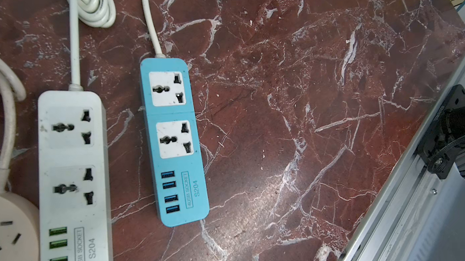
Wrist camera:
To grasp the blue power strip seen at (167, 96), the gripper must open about five centimetres.
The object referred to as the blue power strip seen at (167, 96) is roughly sixteen centimetres long.
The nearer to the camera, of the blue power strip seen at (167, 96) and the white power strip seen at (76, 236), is the white power strip.
